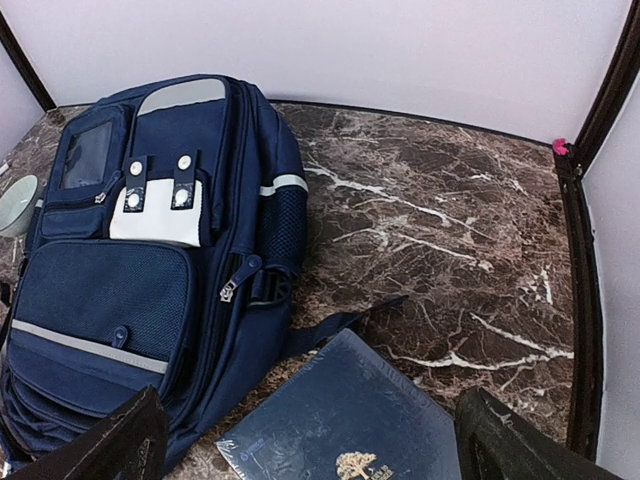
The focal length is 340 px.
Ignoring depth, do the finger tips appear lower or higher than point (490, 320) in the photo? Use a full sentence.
In the photo, the finger tips appear lower than point (490, 320).
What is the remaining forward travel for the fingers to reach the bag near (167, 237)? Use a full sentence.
The fingertips would draw level with the bag near (167, 237) after a forward move of 20 cm.
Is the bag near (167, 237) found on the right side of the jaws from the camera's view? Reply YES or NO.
NO
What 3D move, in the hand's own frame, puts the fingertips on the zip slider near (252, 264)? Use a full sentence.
Measured from the fingertips in the gripper's own frame, the zip slider near (252, 264) lies 5 cm to the left, 5 cm down and 18 cm forward.
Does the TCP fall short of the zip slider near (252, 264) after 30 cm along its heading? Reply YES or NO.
NO
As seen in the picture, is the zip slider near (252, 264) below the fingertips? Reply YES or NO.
NO.
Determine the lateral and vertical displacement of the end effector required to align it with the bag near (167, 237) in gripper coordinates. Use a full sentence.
To center the bag near (167, 237) on the tool axis, the gripper moves 13 cm to the left and 4 cm down.
